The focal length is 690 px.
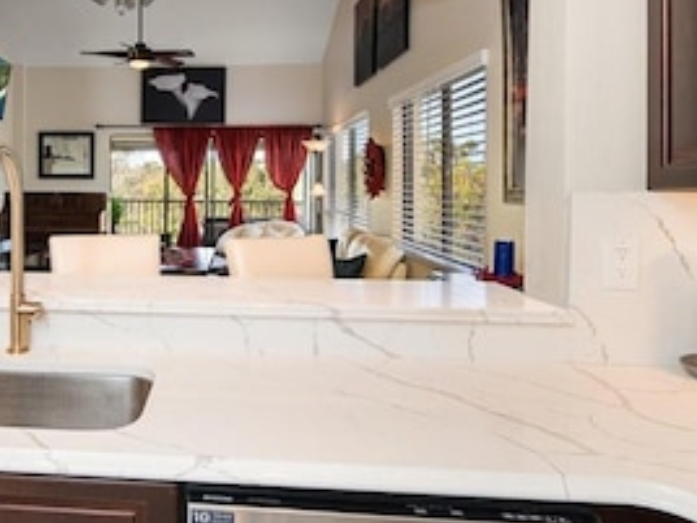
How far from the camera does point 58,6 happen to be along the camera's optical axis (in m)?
6.05

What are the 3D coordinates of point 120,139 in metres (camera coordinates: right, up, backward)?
(-2.60, 1.40, -7.54)

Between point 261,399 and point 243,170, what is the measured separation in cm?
682

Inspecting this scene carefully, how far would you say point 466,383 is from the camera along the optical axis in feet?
5.30

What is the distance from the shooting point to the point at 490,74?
3.20 m

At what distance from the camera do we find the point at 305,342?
1745mm

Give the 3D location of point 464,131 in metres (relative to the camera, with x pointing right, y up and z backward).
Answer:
(0.52, 0.66, -3.66)

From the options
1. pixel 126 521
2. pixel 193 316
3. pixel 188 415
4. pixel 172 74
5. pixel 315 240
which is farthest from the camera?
pixel 172 74

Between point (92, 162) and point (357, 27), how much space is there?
11.1 ft

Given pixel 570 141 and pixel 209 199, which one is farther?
pixel 209 199

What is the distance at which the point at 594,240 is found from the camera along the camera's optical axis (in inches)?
72.5

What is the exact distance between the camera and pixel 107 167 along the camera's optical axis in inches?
295

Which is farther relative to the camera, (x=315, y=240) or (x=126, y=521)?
(x=315, y=240)

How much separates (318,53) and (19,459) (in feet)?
23.5

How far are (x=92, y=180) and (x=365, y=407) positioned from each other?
268 inches

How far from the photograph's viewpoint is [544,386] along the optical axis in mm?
1638

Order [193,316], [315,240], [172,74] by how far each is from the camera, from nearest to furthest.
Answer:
[193,316]
[315,240]
[172,74]

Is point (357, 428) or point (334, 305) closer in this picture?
point (357, 428)

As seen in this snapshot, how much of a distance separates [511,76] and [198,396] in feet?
6.93

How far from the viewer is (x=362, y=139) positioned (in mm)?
6103

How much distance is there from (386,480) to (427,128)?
340 centimetres

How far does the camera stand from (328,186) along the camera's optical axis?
7977 millimetres

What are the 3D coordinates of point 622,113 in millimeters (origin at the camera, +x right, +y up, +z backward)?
(613, 363, -1860)
